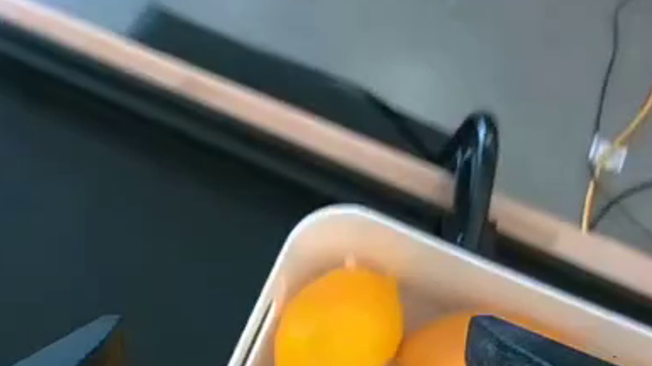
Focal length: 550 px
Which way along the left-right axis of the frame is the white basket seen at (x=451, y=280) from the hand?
right

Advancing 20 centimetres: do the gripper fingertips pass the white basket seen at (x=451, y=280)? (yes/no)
yes

